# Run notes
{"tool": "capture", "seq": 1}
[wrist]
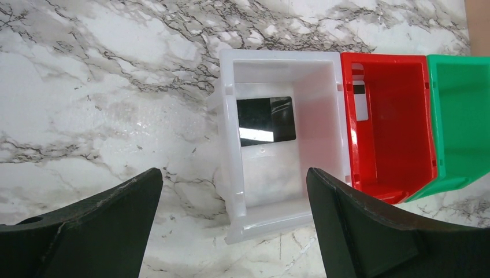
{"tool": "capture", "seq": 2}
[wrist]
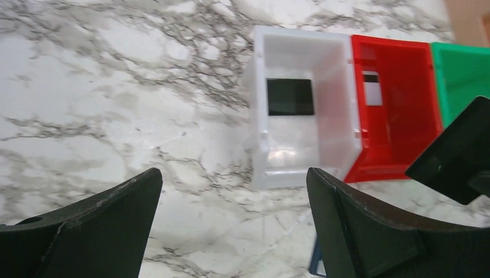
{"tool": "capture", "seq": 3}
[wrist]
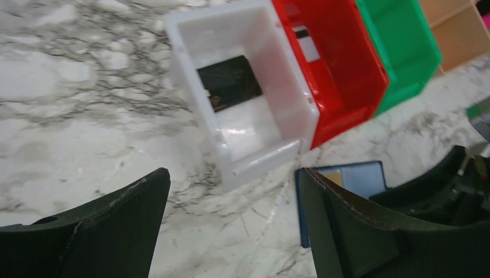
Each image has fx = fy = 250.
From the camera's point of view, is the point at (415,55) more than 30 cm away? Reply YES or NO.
YES.
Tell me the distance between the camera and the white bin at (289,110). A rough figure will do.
30 cm.
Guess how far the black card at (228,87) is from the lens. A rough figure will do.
32 cm.
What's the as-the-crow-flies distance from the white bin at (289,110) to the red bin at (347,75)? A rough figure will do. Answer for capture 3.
12 cm.
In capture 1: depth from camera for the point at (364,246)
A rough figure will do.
8 cm.
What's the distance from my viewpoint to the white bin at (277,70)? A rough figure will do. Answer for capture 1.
25 cm.
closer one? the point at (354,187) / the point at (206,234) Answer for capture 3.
The point at (206,234).
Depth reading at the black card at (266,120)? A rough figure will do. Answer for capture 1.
30 cm.
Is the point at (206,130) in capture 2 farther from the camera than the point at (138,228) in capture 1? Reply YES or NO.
YES.
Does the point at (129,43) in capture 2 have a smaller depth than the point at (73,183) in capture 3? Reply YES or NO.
NO.
